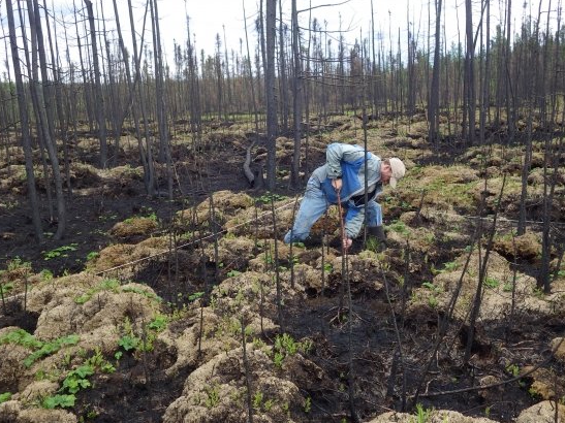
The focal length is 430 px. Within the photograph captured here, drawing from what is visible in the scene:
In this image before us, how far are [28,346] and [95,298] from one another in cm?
77

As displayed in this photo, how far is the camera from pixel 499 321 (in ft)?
12.8

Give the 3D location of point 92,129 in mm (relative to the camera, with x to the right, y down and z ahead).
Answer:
(-9736, -4225, 22868)

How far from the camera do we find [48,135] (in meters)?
7.79

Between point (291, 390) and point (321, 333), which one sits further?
point (321, 333)

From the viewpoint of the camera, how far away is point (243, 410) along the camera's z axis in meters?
2.77

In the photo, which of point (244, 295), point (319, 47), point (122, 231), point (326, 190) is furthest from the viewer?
point (319, 47)

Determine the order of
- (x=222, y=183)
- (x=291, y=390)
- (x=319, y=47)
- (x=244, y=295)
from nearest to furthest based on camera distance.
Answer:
(x=291, y=390)
(x=244, y=295)
(x=222, y=183)
(x=319, y=47)

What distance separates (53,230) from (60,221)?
96 centimetres

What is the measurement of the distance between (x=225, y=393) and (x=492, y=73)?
28.3 metres

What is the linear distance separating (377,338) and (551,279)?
2.36 metres

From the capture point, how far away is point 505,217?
7.86 m

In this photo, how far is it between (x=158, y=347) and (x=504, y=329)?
3.03 m

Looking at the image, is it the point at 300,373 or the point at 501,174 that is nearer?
the point at 300,373

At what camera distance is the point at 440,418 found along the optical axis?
2465 mm

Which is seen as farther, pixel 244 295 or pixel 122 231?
pixel 122 231

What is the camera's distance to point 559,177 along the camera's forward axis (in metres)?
9.72

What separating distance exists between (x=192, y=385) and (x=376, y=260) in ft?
8.89

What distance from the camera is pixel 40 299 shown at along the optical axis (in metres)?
4.97

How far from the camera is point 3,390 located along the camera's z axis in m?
3.50

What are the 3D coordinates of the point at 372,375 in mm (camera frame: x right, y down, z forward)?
(706, 1281, 3364)

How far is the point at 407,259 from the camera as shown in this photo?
2.96 m

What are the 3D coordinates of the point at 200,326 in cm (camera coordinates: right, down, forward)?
(-66, 93, 355)
